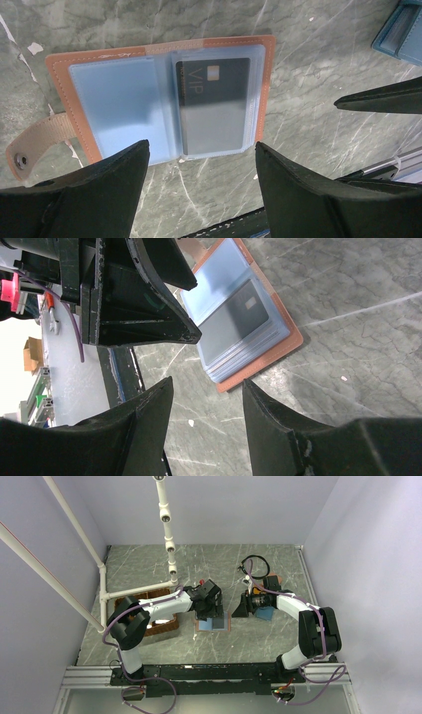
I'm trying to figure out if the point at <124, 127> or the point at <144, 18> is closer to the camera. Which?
the point at <144, 18>
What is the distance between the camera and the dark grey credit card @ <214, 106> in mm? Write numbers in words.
one hundred seventy millimetres
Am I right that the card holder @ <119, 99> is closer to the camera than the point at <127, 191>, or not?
no
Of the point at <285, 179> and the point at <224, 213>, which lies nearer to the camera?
the point at <285, 179>
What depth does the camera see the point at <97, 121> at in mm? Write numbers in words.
one hundred fifty-three millimetres
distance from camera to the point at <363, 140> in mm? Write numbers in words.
three hundred fourteen millimetres
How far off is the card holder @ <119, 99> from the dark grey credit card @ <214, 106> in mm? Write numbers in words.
seventy millimetres
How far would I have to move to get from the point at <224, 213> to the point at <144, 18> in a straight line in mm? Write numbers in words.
two hundred fifty-one millimetres
